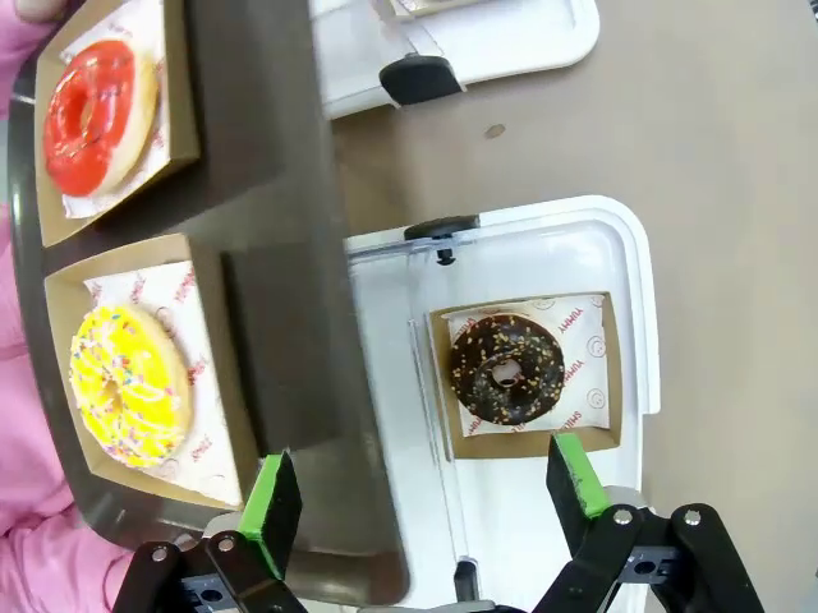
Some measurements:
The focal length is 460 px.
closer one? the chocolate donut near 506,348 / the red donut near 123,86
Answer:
red donut
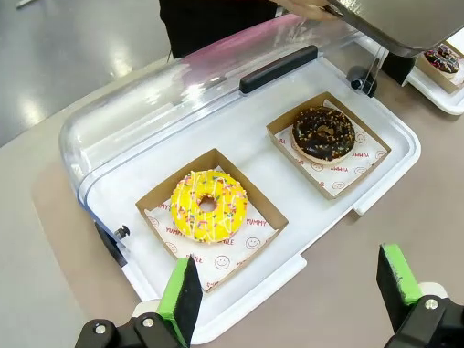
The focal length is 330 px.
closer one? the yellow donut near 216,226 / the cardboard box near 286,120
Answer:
yellow donut
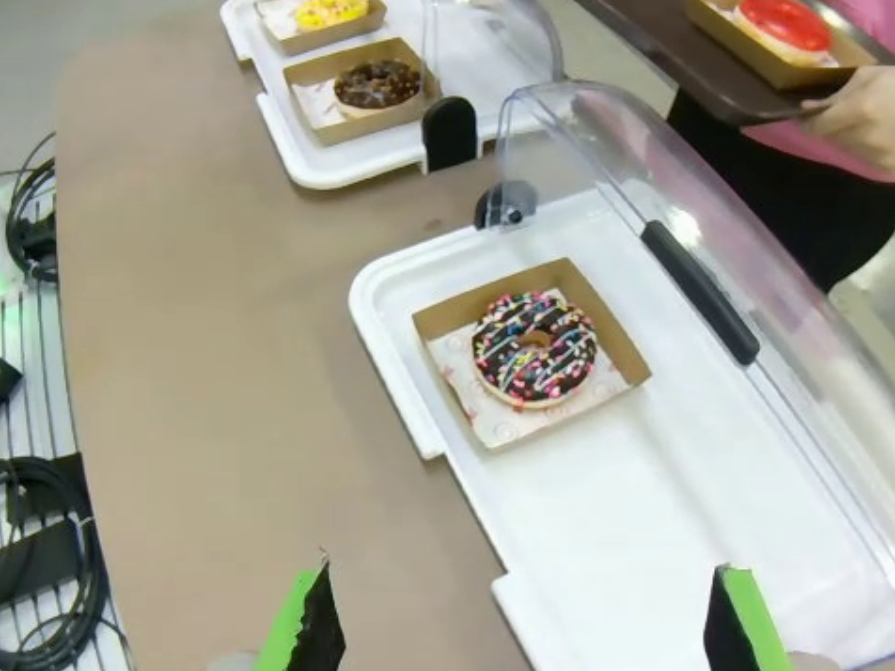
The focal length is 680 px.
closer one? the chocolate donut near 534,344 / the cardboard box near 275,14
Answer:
chocolate donut
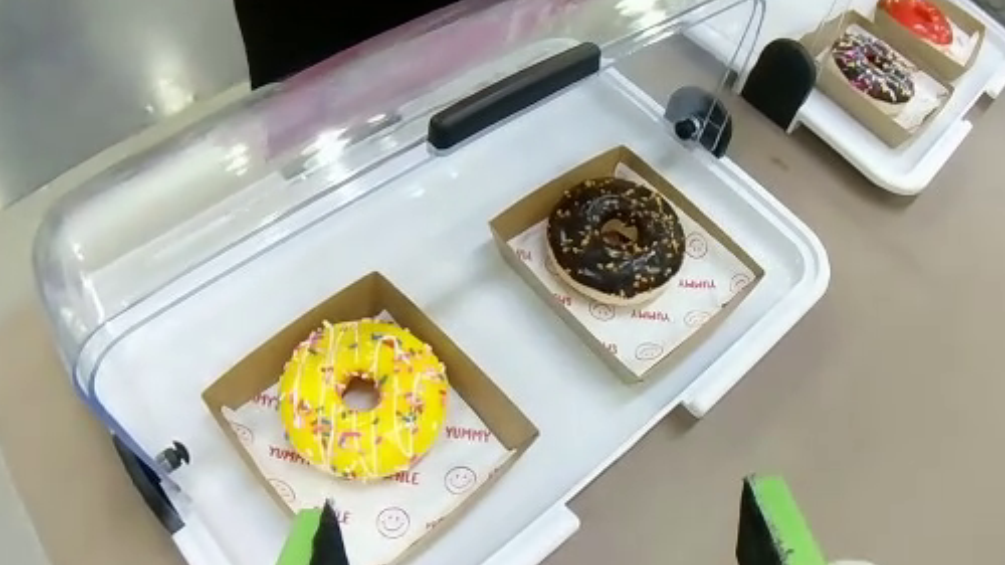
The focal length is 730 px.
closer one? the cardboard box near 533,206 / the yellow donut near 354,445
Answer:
yellow donut
